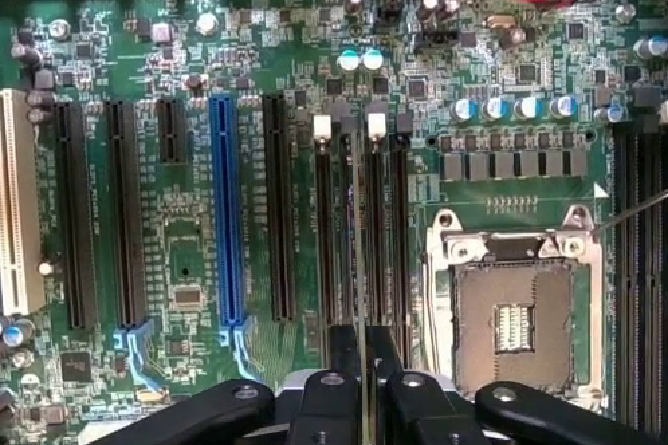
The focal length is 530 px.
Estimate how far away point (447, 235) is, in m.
0.217
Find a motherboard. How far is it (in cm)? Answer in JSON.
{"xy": [187, 66], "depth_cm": 21.2}
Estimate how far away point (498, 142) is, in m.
0.217
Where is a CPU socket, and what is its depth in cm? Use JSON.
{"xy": [515, 307], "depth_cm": 22.1}
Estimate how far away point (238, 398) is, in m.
0.102
